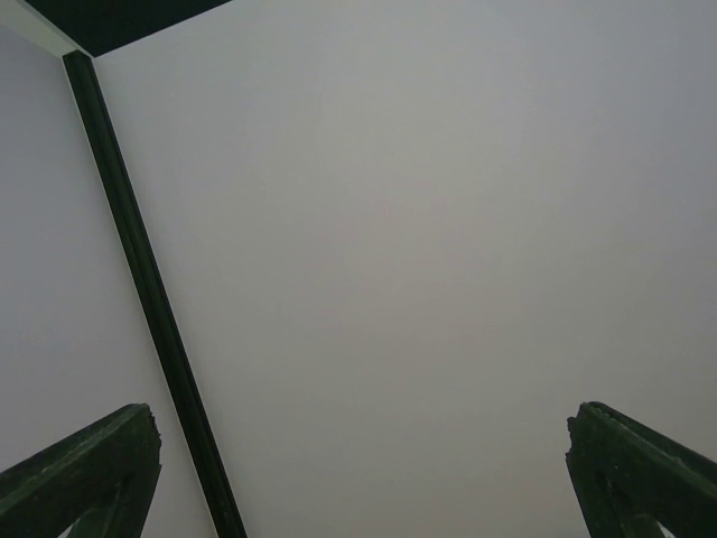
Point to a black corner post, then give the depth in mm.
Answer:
(147, 280), 647 mm

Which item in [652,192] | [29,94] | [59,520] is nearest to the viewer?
[59,520]

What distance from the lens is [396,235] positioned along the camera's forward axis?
2.079 feet

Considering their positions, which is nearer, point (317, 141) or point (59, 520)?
point (59, 520)

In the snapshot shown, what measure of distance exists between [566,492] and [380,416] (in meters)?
0.297

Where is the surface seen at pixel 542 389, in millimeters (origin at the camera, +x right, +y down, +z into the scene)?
(273, 173, 634)

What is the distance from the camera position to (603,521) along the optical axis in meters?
0.081

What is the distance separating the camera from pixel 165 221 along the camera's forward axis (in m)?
0.660

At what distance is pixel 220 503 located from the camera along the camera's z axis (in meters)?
0.648

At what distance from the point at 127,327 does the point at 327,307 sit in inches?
11.04

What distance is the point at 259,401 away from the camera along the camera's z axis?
0.667 meters

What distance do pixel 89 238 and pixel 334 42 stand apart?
1.426 ft

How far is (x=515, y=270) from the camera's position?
624 millimetres

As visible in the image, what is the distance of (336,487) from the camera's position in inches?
26.28

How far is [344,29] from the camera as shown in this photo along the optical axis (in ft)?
2.038

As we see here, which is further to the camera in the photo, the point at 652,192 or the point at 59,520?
the point at 652,192

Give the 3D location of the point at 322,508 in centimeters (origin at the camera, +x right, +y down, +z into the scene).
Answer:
(-5.1, 36.7, 67.2)

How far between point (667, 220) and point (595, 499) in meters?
0.660
